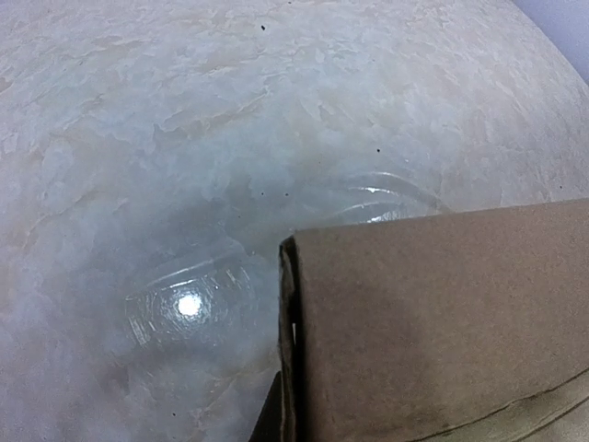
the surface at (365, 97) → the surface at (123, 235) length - 18.8 cm.
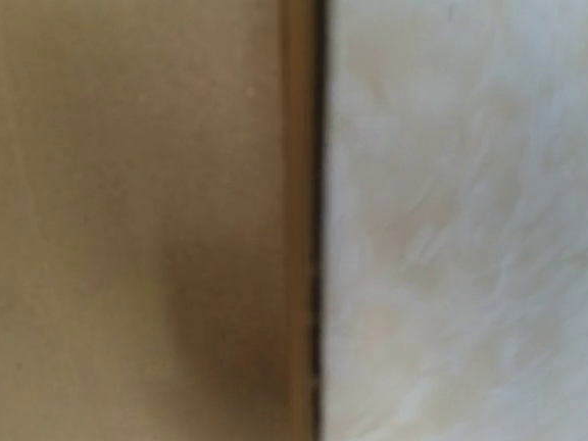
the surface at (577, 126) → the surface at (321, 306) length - 13.5 cm.
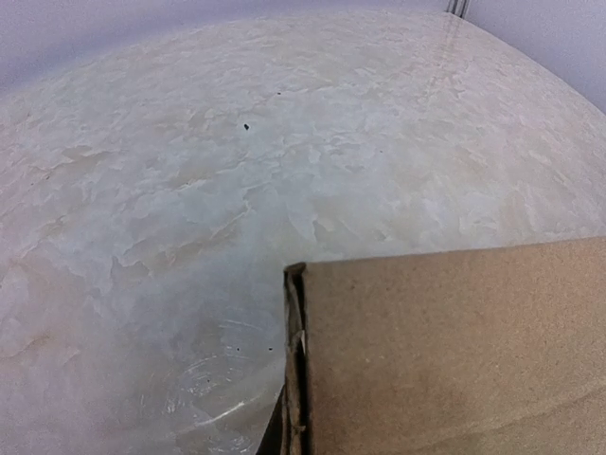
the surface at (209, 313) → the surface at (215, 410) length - 4.5 cm.
